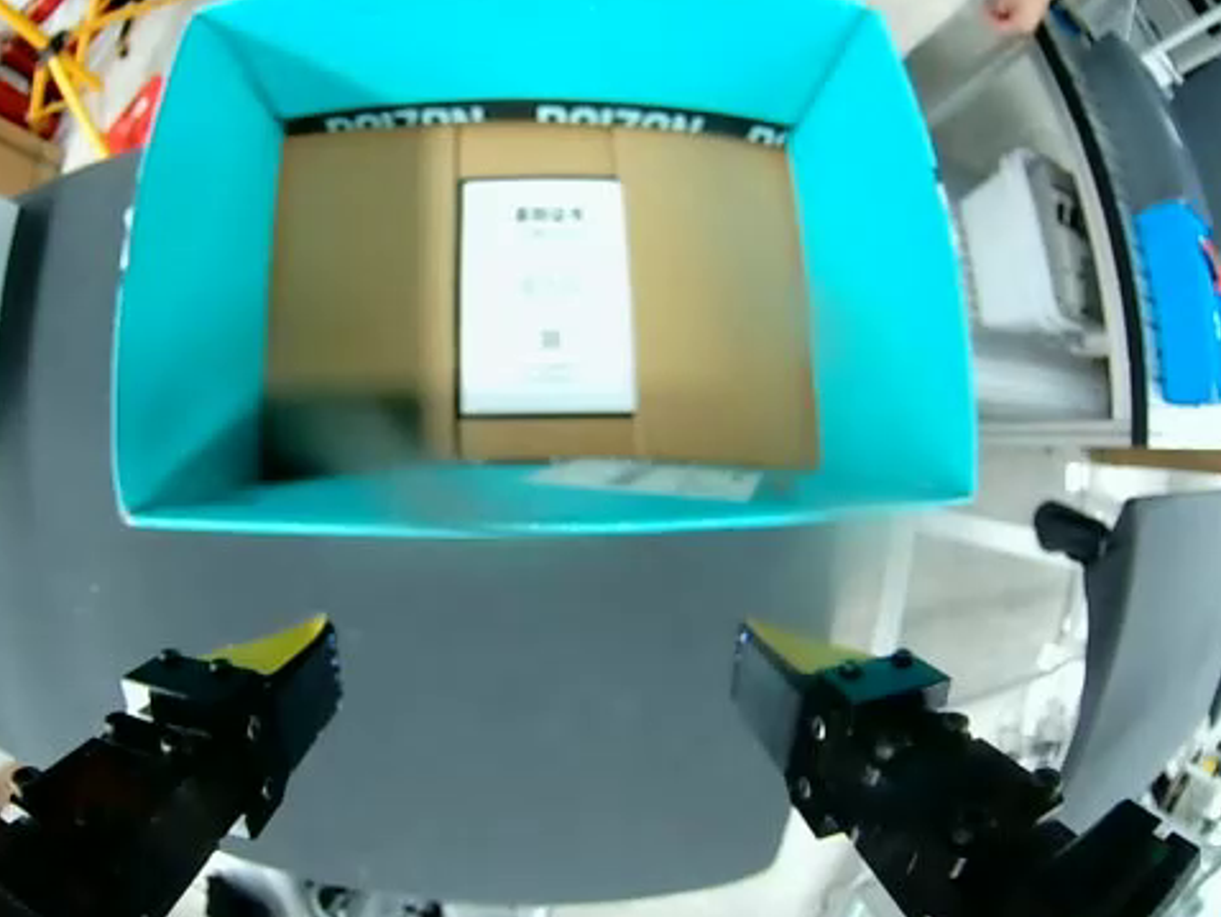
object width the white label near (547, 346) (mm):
111
